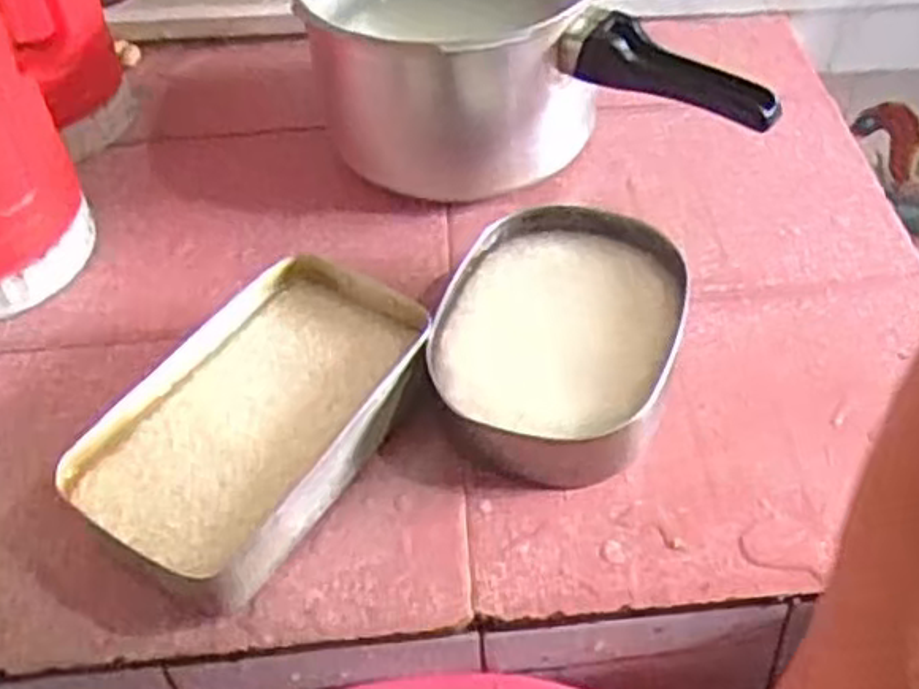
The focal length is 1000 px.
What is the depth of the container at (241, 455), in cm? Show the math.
Edge pixels: (371, 280), (129, 559)
Physical size ≈ 20.0 cm
Apparent size = √((371 − 129)² + (559 − 280)²) = 369 px
Depth = focal length × physical size ÷ apparent size = 1000 × 20.0 ÷ 369 = 54.2 cm
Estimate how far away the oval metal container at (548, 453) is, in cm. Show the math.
Edge pixels: (557, 204), (557, 489)
Physical size ≈ 16.3 cm
Apparent size = 489 − 204 = 285 px
Depth = focal length × physical size ÷ apparent size = 1000 × 16.3 ÷ 285 = 57.2 cm
